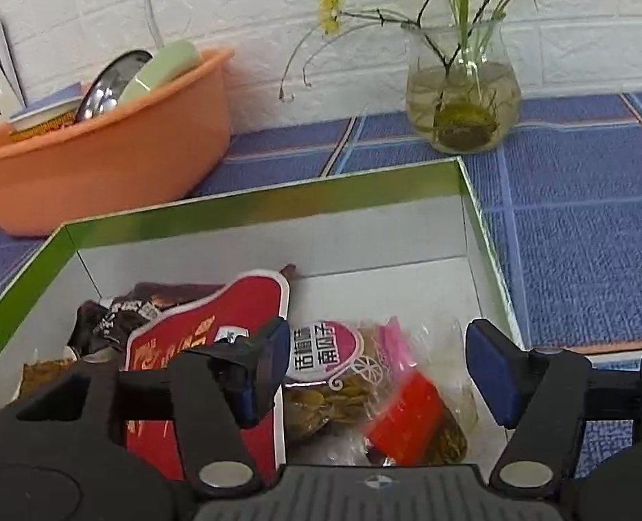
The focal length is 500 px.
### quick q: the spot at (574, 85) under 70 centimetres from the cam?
yep

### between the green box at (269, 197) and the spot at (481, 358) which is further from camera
the green box at (269, 197)

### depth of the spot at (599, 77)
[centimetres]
49.3 centimetres

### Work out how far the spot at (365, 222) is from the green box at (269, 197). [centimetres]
6.0 centimetres

